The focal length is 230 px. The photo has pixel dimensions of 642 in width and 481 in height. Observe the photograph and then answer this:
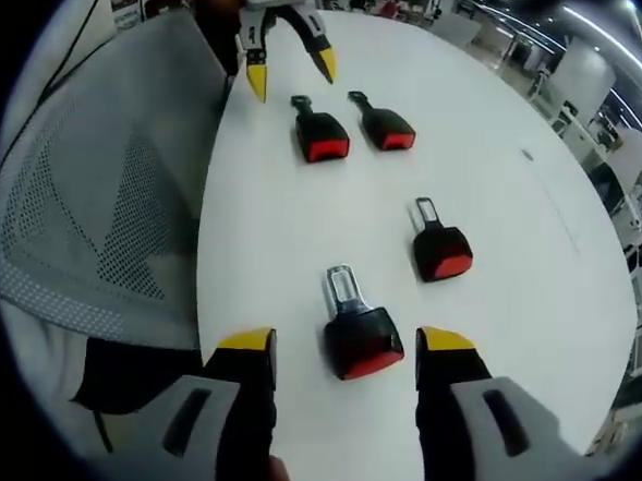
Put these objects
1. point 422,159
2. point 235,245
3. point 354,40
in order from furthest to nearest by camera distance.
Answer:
point 354,40 > point 422,159 > point 235,245

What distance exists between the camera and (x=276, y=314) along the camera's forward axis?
0.574 ft

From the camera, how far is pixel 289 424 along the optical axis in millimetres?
133

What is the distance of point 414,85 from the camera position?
1.297 ft

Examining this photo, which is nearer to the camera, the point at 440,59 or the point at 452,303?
the point at 452,303

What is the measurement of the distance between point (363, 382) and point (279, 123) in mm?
317

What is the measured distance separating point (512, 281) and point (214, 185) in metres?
0.368

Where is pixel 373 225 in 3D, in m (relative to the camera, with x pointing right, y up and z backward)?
(0.052, 0.015, -0.224)

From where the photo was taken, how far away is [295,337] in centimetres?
16.8

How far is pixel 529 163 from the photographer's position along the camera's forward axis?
14.08 inches

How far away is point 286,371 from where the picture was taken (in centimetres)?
15.4

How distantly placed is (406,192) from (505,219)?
16.8 cm

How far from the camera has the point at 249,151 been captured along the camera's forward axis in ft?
0.848

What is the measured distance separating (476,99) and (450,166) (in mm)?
376

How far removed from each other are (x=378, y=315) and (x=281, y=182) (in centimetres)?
16.4

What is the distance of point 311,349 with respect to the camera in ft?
0.540

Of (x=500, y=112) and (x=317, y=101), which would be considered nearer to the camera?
(x=317, y=101)

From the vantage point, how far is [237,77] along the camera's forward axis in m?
0.361

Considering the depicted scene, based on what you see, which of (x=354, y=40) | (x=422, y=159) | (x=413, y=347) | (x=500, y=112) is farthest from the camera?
(x=354, y=40)

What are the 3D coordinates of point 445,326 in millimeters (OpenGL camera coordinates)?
(112, -80, -180)

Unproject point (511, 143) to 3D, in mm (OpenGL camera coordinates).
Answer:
(445, 227, -369)

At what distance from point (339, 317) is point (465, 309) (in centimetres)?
13.1

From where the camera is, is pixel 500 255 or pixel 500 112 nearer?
pixel 500 255
